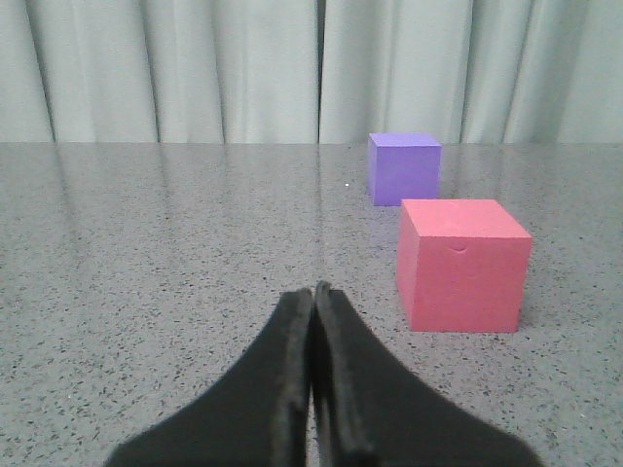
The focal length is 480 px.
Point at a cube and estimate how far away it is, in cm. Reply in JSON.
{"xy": [463, 248], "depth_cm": 25.5}
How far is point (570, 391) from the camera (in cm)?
23.1
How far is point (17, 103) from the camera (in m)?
0.699
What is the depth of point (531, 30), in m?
0.663
